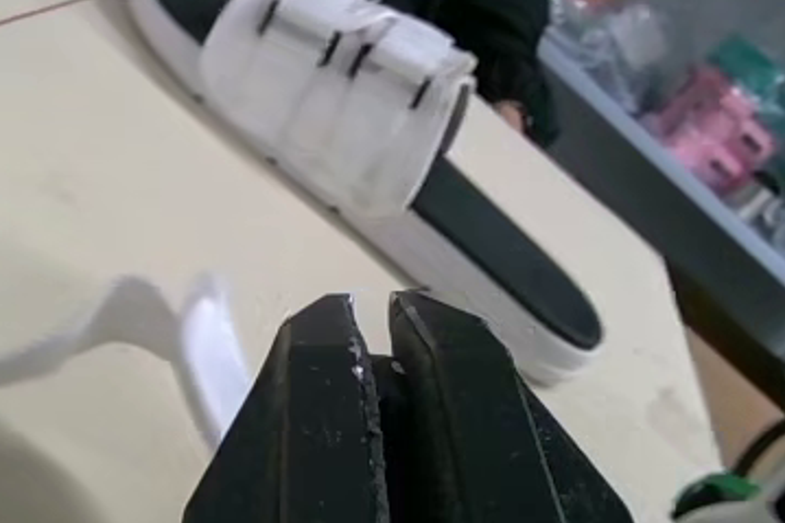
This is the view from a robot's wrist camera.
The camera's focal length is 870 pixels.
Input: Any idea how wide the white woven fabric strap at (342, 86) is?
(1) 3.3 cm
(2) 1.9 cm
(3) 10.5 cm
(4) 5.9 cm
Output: (3) 10.5 cm
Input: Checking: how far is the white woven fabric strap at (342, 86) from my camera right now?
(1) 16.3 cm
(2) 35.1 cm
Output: (2) 35.1 cm
